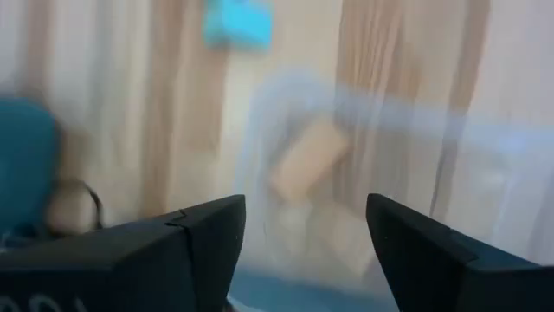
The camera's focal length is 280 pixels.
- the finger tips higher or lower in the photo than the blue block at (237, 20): lower
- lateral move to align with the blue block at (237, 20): 43mm left
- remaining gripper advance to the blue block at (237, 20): 142mm
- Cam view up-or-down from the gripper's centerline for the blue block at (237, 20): up
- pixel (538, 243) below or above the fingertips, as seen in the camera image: below
